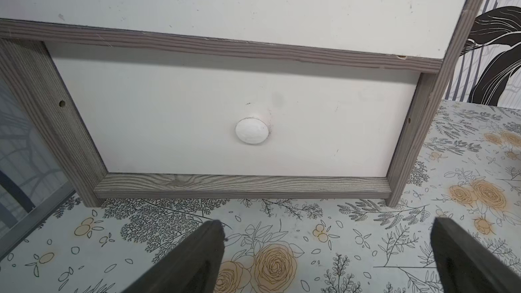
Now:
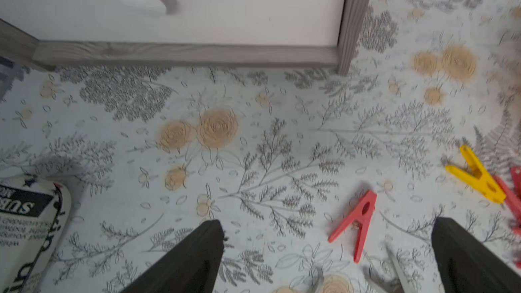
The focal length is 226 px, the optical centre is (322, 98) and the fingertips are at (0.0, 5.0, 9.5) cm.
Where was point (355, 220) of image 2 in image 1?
out of view
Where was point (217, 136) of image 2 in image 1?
[274, 279]
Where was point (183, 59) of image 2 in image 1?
[247, 189]
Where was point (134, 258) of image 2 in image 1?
out of view
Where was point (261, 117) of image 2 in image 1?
[321, 254]
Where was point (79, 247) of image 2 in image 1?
out of view
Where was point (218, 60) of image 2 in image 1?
[280, 190]
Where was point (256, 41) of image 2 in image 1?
[316, 172]
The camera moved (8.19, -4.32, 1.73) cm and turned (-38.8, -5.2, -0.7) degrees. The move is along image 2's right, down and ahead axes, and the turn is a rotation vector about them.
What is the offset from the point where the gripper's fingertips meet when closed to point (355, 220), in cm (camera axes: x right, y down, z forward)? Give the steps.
In image 1: out of view, so can't triangulate
Estimated depth: about 20.3 cm
Right of the camera: about 3.0 cm
Down from the camera: about 10.3 cm
From the fingertips = (right, down, depth) - fingertips = (3.0, 10.3, 20.3) - (0.0, 5.0, 9.5) = (3.0, 5.3, 10.8) cm
Is that point where the fingertips would close? no
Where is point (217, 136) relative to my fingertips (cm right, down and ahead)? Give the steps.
In image 1: (274, 279)
Lens distortion: small
With the camera's turn undone = (274, 279) rotated by (38.8, 5.2, 0.7) degrees = (303, 96)
Parallax in x = 303 - 217 = 86 px
Pixels from centre = 303 - 322 = -19 px
Depth = (focal length * move right - pixels from centre * move ahead) / parallax = (226 * 8.19 - (-19) * 1.73) / 86 = (1850.94 - (-32.87)) / 86 = 1883.81 / 86 = 21.9 cm
Right of the camera: about -10.1 cm
Down from the camera: about 3.4 cm
From the fingertips = (right, down, depth) - fingertips = (-10.1, 3.4, 21.9) - (0.0, 5.0, 9.5) = (-10.1, -1.6, 12.4) cm
Is that point where the fingertips would close? no
